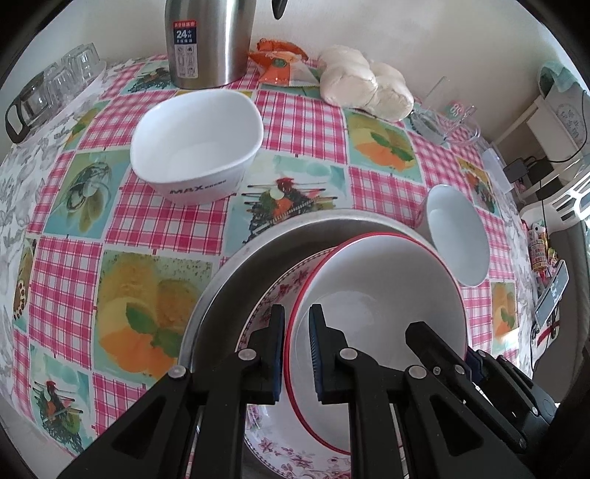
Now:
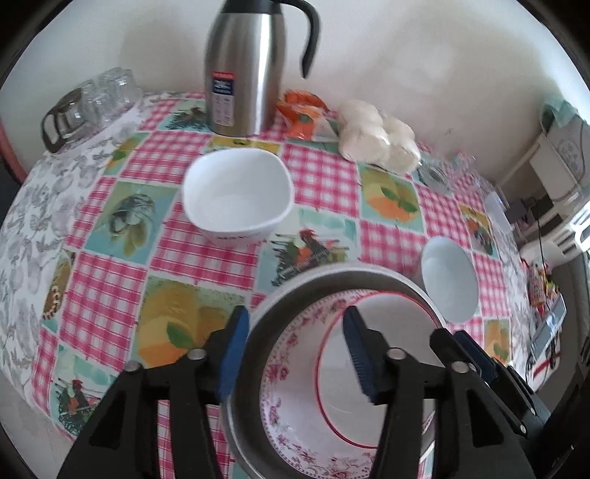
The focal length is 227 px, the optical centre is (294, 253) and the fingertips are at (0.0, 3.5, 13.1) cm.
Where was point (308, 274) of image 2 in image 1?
[283, 226]
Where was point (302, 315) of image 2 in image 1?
[279, 281]
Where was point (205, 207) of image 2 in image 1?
[158, 160]
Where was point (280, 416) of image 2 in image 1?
[261, 416]
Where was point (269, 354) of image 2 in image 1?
[237, 337]
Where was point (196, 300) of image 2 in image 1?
[155, 273]
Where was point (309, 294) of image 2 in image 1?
[287, 252]
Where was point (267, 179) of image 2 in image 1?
[231, 120]
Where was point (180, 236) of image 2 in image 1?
[137, 200]
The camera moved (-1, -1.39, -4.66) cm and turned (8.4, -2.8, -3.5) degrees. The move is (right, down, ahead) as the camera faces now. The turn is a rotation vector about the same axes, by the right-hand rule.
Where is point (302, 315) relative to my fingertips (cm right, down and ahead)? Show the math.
Same point in image 1: (279, 281)
Lens distortion: small
Without the rotation = (279, 281) rotated by (-8.4, 2.8, 3.5) degrees = (287, 315)
Disparity in x = 287 - 302 = -15 px
Pixels from centre = 287 - 294 = -7 px
Depth = (focal length · move right - pixels from centre · move ahead) / disparity = (227 · (-1) - (-7) · (-4.66)) / (-15) = (-227 - 32.62) / (-15) = -259.62 / (-15) = 17.3 cm
Right of the camera = (x - centre x) · depth / focal length = (302 - 294) · 17.3 / 227 = 0.6 cm
Down from the camera = (y - centre y) · depth / focal length = (315 - 253) · 17.3 / 227 = 4.7 cm
Offset = (right, down, depth) - fingertips = (0.6, 4.7, 17.3) - (0.0, 3.5, 13.1) = (0.6, 1.2, 4.2) cm
Between the fingers? no
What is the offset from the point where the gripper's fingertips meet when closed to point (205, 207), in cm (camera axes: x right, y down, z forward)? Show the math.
Same point in image 1: (158, 160)
Lens distortion: too large to triangulate
Estimated depth ≈ 25.1 cm
Right of the camera ≈ -10.5 cm
Down from the camera ≈ -5.4 cm
Offset = (right, down, depth) - fingertips = (-10.5, -5.4, 25.1) - (0.0, 3.5, 13.1) = (-10.5, -8.9, 12.0) cm
Between the fingers? no
